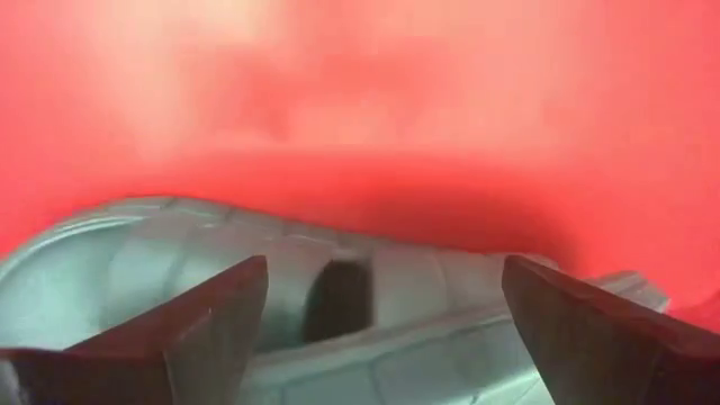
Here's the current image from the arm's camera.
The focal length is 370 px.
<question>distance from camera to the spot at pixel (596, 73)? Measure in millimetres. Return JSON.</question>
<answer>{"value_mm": 145}</answer>
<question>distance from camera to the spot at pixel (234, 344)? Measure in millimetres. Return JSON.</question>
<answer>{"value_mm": 82}</answer>
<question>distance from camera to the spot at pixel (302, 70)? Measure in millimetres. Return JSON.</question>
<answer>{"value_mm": 138}</answer>
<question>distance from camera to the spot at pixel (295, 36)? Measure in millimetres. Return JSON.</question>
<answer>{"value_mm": 132}</answer>
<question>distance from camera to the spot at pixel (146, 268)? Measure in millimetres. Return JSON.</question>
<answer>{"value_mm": 133}</answer>
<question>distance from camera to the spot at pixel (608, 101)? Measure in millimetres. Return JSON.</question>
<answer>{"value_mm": 151}</answer>
